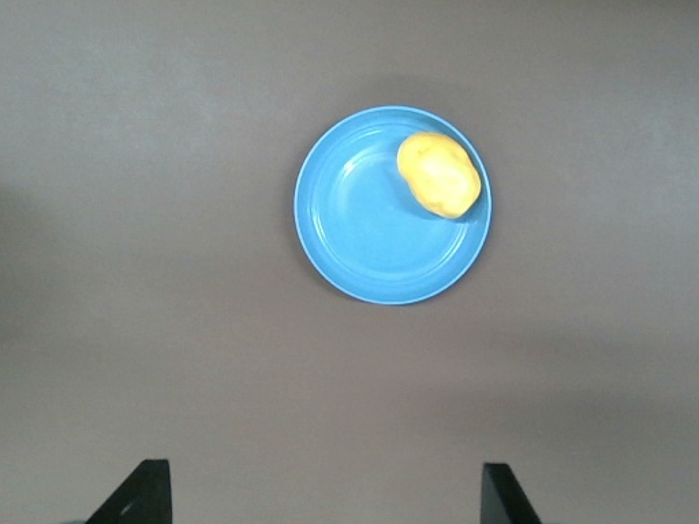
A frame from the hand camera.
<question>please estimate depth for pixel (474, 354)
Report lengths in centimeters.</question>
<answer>56.4 cm</answer>
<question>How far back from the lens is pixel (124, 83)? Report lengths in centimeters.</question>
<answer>56.0 cm</answer>
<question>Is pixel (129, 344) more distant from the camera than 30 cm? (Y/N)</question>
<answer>Y</answer>
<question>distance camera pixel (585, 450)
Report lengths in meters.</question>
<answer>0.567 m</answer>
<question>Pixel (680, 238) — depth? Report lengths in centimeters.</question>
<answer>54.3 cm</answer>
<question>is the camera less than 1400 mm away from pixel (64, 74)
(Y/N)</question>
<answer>Y</answer>
